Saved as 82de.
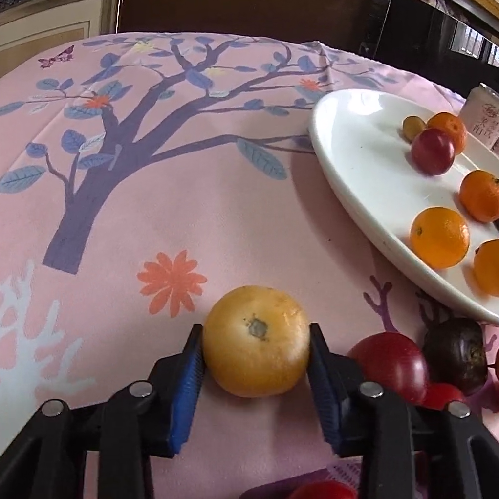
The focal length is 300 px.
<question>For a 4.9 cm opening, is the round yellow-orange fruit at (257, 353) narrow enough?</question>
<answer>yep</answer>
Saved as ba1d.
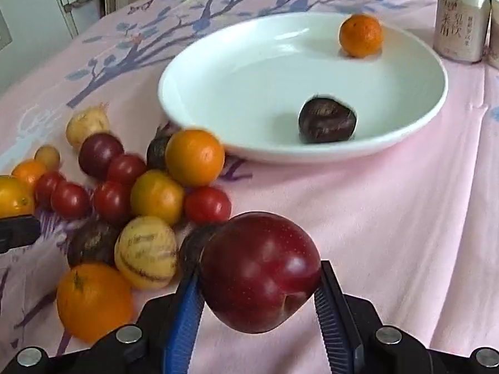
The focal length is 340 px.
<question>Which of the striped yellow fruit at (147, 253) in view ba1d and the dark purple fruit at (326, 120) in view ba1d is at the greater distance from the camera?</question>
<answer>I'd go with the dark purple fruit.</answer>
